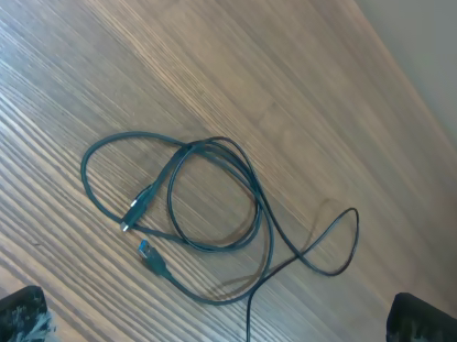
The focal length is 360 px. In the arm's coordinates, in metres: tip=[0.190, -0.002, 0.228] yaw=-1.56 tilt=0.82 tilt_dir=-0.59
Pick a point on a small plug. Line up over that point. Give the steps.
Small plug: pixel (152, 258)
Going straight down, the gripper lands at: (69, 267)
Offset right in the image ≈ 0.073 m
Offset up in the image ≈ 0.007 m
Image right, in the arm's axes = (cos(yaw), sin(yaw)) = (cos(-1.56), sin(-1.56)) = (0.011, -1.000)
Image up, in the arm's axes = (-sin(yaw), cos(yaw)) = (1.000, 0.011)
Move = offset right × image right + offset up × image up = 0.073 × (0.011, -1.000) + 0.007 × (1.000, 0.011) = (0.008, -0.073) m
Target = tip + move = (0.190, -0.002) + (0.008, -0.073) = (0.198, -0.075) m
Distance to move = √(0.008² + (-0.073)²) = 0.073 m
Lined up before the move (within 0.02 m)? 0.073 ≥ 0.02, so no
